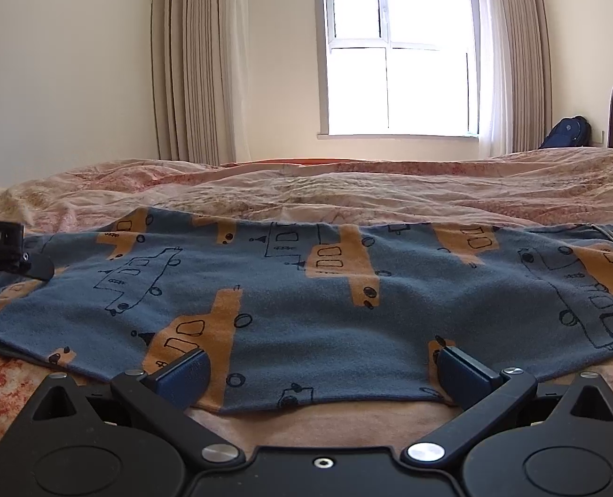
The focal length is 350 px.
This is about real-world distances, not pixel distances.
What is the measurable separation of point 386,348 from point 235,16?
2.788m

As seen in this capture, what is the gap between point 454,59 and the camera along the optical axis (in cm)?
283.6

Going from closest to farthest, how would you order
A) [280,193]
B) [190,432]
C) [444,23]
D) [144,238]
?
[190,432] → [144,238] → [280,193] → [444,23]

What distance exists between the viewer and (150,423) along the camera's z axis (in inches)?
2.53

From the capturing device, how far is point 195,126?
8.207 feet

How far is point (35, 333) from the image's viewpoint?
5.83 inches

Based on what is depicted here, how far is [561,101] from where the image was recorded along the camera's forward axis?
194.1 cm

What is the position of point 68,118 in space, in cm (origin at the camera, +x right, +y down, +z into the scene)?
(-136.4, -75.8, 158.0)

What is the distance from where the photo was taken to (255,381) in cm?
13.2

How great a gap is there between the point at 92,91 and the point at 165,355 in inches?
90.62

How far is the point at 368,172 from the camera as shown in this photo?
53.2cm

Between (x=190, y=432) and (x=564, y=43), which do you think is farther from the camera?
(x=564, y=43)

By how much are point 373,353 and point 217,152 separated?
2.628m

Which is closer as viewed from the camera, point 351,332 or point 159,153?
point 351,332

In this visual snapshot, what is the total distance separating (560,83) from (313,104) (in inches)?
76.13

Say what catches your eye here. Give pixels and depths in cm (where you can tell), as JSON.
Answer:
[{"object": "blue backpack", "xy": [567, 132], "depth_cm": 174.7}, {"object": "rumpled pink floral quilt", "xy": [367, 188]}, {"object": "bright window", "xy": [395, 57]}]

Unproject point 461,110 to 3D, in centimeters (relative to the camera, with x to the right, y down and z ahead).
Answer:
(148.0, -136.3, 299.7)

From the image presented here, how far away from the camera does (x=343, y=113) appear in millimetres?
3005
